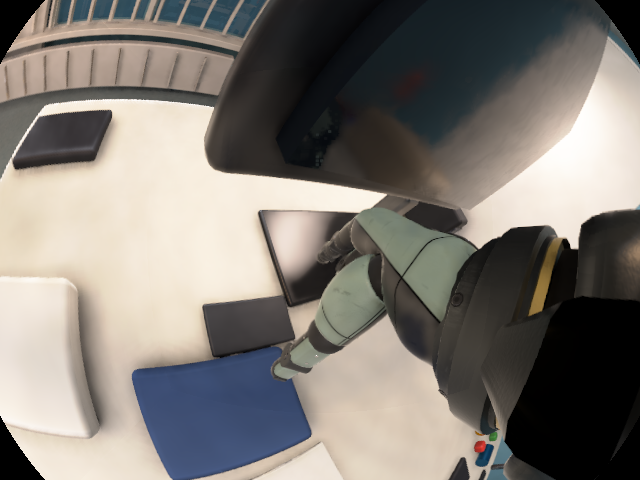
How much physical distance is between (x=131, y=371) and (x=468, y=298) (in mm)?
345

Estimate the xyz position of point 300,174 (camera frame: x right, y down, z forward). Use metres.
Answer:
(-0.017, -0.056, 0.181)

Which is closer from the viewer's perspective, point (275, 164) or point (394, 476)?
point (275, 164)

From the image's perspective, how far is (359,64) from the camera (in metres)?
0.08

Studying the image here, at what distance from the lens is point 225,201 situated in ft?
1.30

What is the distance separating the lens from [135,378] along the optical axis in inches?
6.06

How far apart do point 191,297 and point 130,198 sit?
0.683 feet

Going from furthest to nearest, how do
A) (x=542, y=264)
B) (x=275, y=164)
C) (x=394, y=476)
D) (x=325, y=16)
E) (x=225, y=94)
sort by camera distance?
(x=394, y=476), (x=275, y=164), (x=225, y=94), (x=325, y=16), (x=542, y=264)

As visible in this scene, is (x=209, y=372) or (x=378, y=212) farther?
(x=209, y=372)

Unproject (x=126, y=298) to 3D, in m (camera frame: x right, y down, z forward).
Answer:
(-0.269, 0.081, 0.215)

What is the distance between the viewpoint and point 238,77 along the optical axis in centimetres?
9.2

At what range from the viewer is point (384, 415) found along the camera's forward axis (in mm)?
345

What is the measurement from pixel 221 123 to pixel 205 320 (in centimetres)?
26.2

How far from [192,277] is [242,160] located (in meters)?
0.24

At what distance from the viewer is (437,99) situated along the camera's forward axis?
11.0cm

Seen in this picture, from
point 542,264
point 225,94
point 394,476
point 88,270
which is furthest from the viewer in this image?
point 394,476

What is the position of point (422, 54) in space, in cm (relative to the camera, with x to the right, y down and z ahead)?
(5.2, -9.5, 7.5)

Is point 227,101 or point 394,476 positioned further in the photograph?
point 394,476

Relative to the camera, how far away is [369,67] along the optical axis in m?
0.08

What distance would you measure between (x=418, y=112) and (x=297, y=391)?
0.38 metres

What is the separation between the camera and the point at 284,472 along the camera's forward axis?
193 millimetres

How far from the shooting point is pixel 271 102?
10.7 cm

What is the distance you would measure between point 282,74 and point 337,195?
21.42 inches
